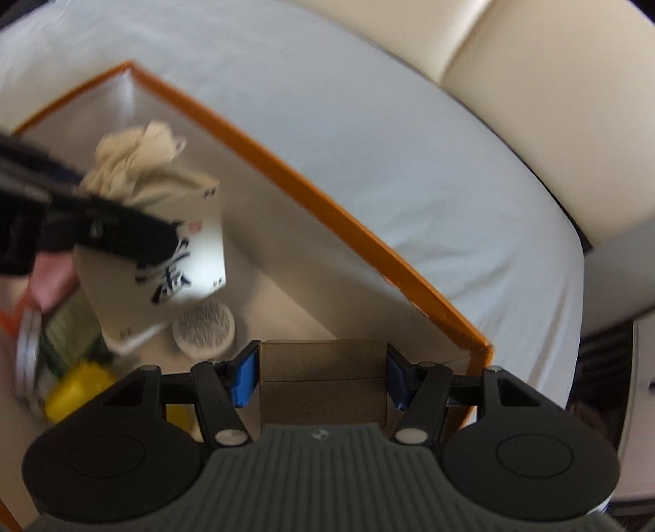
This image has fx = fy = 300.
The range from the camera to the surface at (191, 347) is 8 inches.
The range from the camera to the surface at (501, 136) is 17 inches.
The range from the camera to the surface at (405, 26) is 15 inches.
The range from the camera to the surface at (497, 121) is 16 inches.
The range from the camera to the surface at (262, 325) is 8 inches.
The range from the camera to the surface at (195, 89) is 12 inches.
